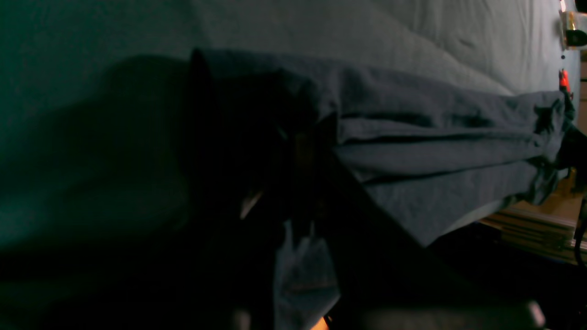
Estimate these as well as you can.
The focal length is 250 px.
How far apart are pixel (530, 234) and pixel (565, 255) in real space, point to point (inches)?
3.5 inches.

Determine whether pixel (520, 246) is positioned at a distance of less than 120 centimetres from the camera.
Yep.

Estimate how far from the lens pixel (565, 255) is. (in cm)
69.2 centimetres.

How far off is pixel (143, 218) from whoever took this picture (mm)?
102 millimetres.

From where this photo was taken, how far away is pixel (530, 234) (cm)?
75.3 centimetres.

